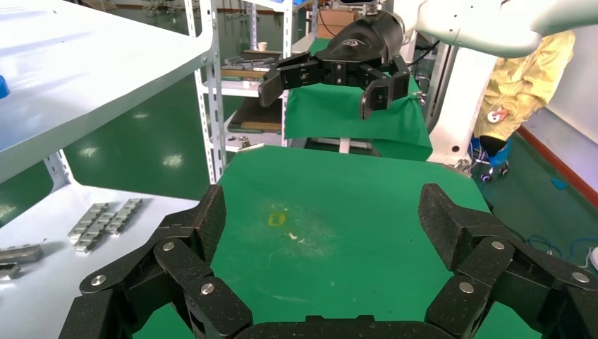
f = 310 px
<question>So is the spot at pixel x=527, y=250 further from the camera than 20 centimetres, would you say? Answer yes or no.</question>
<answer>No</answer>
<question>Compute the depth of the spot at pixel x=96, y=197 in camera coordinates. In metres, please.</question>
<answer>About 0.762 metres from the camera.</answer>
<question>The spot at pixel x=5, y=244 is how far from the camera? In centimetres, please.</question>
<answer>It's about 62.5 centimetres away.</answer>
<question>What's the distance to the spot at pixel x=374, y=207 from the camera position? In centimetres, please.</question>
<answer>About 62.8 centimetres from the camera.</answer>
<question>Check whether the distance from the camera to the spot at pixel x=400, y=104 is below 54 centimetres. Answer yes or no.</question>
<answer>No</answer>
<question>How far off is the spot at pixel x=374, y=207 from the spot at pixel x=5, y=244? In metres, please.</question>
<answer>Around 0.759 metres, point to point.</answer>
